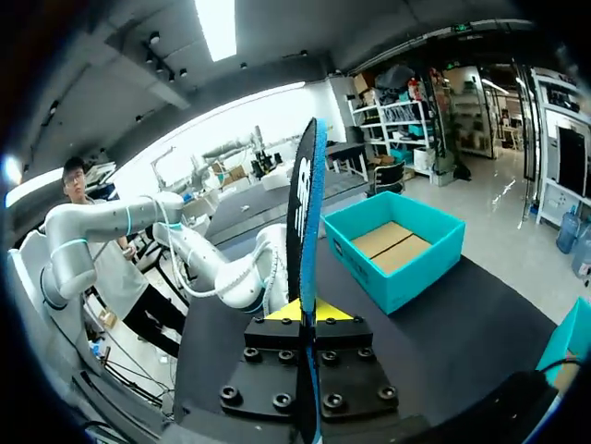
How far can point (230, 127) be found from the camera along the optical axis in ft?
12.798

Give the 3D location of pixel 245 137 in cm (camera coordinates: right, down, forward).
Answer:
(-51.4, -71.4, 136.5)

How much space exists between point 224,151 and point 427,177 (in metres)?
3.325

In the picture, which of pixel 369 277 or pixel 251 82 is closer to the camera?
pixel 369 277

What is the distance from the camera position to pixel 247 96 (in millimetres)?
3627

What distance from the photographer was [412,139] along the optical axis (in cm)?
284.1

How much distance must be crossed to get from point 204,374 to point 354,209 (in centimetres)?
73.7

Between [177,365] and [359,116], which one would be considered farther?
[359,116]

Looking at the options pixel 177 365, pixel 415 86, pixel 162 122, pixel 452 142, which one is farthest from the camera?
pixel 162 122

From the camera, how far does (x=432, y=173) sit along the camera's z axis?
2.641 m

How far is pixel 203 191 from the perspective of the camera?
13.068ft

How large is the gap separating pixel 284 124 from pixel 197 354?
478.1 cm

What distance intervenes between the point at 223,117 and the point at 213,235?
3859 mm

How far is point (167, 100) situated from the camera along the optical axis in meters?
2.368

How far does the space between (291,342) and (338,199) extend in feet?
4.115

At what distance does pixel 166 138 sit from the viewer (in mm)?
3345

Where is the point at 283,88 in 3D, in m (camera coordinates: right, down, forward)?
(-0.642, -3.315, 3.745)

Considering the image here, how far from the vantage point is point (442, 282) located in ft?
1.412

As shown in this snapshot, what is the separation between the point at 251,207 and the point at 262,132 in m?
3.380

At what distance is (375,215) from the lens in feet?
2.397

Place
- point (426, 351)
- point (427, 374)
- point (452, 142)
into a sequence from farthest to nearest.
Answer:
point (452, 142)
point (426, 351)
point (427, 374)

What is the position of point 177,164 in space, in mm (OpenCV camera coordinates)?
(-3170, -1517, 3697)

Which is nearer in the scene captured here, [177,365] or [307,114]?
[177,365]
